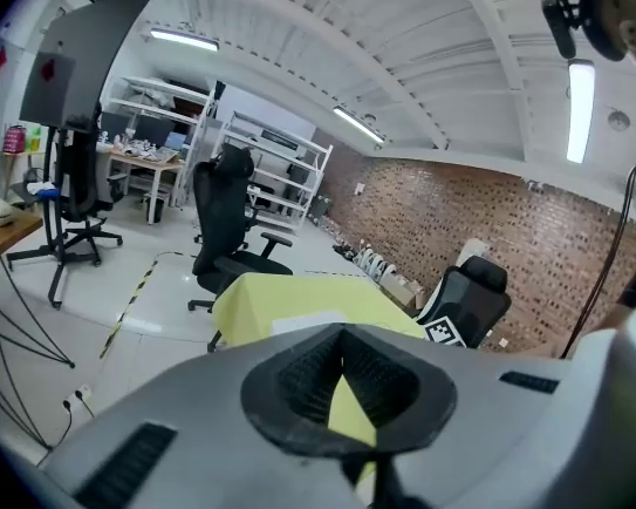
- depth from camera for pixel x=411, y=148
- Somewhere near 9.8 feet.
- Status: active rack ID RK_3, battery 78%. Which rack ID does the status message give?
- The active rack ID is RK_3.
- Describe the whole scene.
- A wide-angle view looks over a gripper into a bright workspace with a white ceiling, strip lights and a brick-patterned wall. A table with a yellow cover stands ahead, with black office chairs near it. White shelving and a cluttered desk are in the background, and cables run along the floor on the left.
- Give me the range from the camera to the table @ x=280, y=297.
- The depth is 1.8 feet.
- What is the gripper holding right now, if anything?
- Nothing that can be seen.
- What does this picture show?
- It shows a gripper's view of an indoor workspace with a yellow-covered table, black office chairs, white shelves and a brick-patterned wall.
